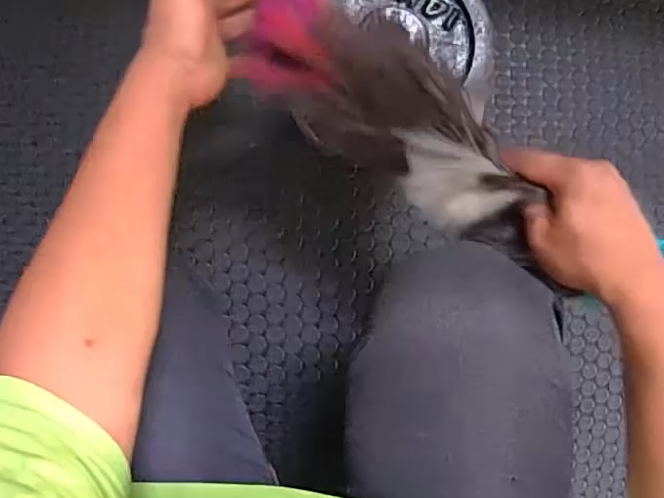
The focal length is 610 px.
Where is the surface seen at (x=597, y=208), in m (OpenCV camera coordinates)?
(0.154, -0.021, 0.328)

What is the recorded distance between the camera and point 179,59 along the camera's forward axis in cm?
35.4

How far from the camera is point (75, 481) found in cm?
24.7

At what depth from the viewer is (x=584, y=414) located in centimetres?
41.8

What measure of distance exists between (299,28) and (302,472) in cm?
49.5

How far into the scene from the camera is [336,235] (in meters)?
0.645

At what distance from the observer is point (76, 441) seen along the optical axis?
0.862 feet

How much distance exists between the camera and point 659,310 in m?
0.314

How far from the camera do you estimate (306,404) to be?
0.659 m

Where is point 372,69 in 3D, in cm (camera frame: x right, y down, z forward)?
(2.5, -11.6, 38.1)

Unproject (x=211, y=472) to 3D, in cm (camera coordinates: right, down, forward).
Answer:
(-9.2, 16.6, 42.2)

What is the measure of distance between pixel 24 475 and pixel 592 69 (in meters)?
0.688

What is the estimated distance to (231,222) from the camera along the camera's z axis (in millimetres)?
643

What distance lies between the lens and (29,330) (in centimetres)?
28.2
